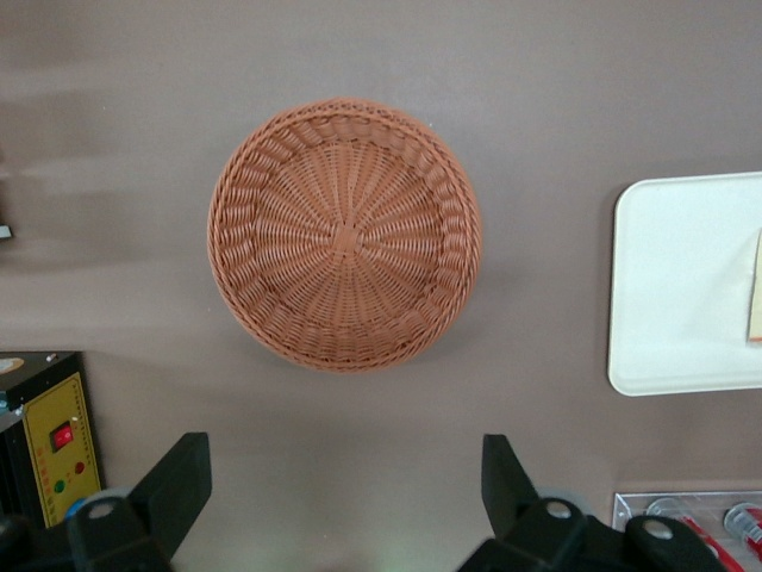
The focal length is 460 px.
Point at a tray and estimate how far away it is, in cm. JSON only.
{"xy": [679, 287], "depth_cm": 55.5}
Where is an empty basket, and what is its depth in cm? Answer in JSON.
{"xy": [345, 234], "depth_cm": 53.2}
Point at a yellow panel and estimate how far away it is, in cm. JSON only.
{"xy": [54, 441], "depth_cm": 52.6}
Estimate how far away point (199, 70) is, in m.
0.506
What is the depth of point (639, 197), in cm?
53.0
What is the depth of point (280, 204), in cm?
52.6
